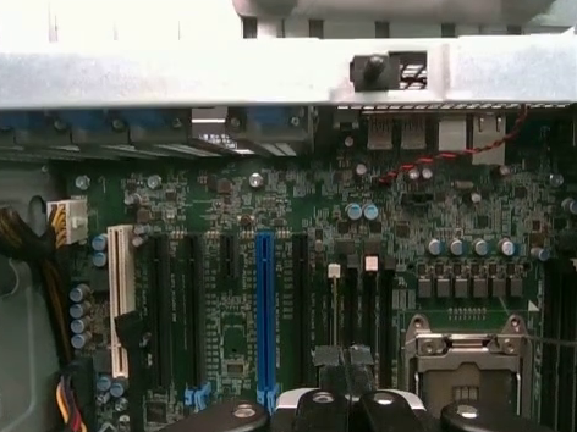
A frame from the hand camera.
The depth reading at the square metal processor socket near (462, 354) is 10.7 inches.
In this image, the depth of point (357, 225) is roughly 10.9 inches.
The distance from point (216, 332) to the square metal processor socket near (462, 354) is 5.7 inches.
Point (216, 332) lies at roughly 11.3 inches from the camera.
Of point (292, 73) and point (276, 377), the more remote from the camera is point (276, 377).
